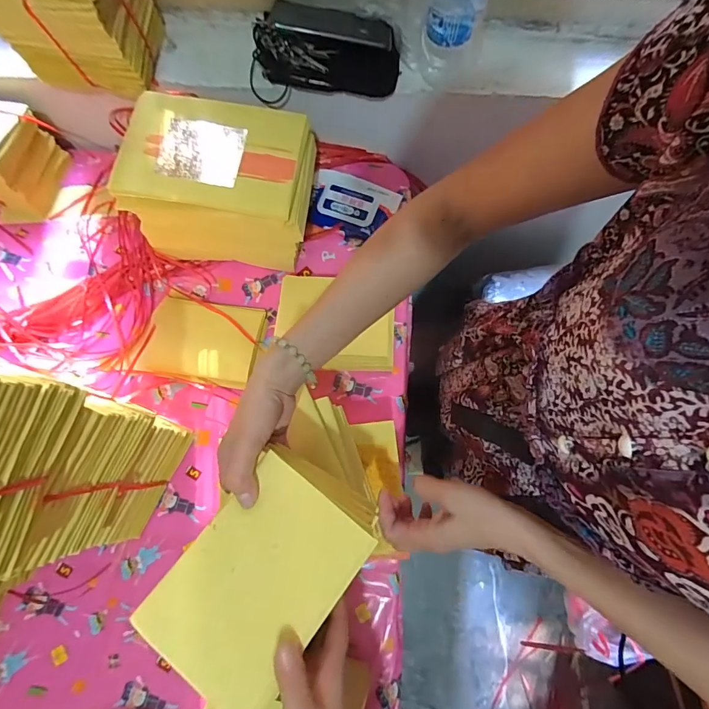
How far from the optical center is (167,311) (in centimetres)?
63.1

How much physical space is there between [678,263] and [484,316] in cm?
36.3

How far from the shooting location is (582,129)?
9.52 inches

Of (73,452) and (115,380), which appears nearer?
(73,452)

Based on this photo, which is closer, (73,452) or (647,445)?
(647,445)

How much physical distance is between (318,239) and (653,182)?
0.52 meters

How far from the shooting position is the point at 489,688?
3.807 ft

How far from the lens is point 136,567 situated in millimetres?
569

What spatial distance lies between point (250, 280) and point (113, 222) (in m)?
0.26

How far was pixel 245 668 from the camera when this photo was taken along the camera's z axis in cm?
29.7

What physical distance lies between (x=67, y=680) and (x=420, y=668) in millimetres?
997

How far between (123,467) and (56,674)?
332mm

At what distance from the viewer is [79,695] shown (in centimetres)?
53.1

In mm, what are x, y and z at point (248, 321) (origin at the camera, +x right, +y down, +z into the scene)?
(-168, -52, 638)

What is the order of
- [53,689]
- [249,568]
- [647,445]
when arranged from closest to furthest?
[647,445] < [249,568] < [53,689]

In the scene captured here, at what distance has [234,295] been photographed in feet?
2.21

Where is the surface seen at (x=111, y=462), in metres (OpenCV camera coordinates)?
(-0.266, 0.118, 0.440)

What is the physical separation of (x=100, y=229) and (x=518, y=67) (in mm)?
727

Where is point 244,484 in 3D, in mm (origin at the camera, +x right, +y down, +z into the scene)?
(-89, 105, 327)

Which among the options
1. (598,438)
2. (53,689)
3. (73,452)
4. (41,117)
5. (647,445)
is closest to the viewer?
(647,445)

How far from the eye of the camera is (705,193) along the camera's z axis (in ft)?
0.64

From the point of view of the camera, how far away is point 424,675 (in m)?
1.18
